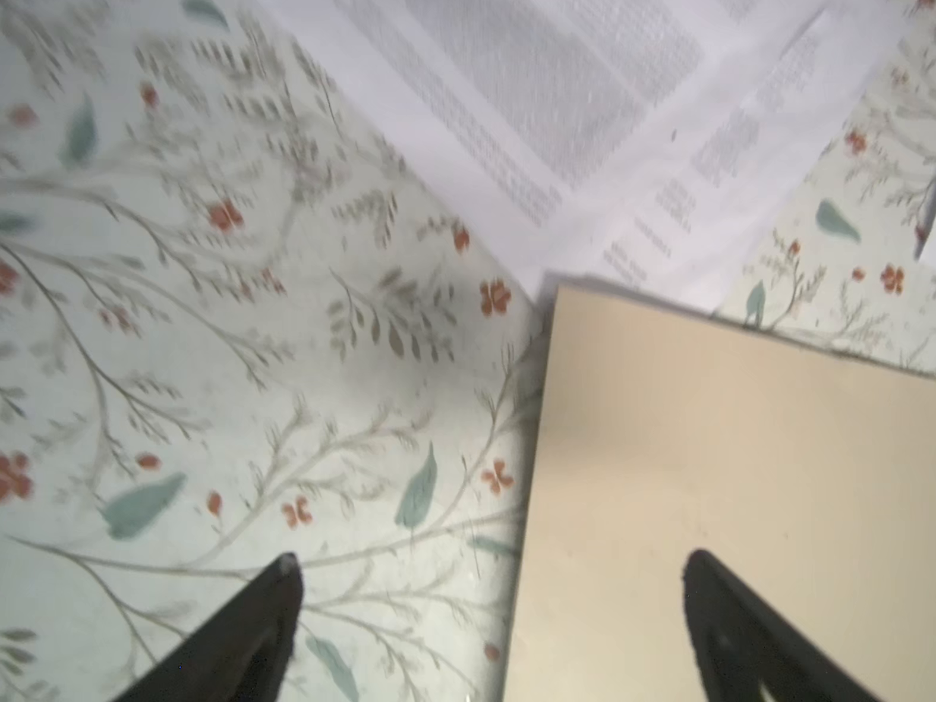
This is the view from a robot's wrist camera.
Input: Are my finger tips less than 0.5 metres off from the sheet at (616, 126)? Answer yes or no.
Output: Yes
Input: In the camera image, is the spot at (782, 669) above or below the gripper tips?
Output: Below
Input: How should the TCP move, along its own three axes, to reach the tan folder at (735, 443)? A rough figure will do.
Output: Right 0.12 metres, down 0.04 metres and forward 0.10 metres
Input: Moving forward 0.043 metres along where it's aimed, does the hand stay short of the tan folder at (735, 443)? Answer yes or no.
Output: Yes
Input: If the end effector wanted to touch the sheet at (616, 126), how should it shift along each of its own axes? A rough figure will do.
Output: Right 0.07 metres, up 0.09 metres and forward 0.18 metres
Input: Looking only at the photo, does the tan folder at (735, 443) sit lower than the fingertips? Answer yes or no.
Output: No
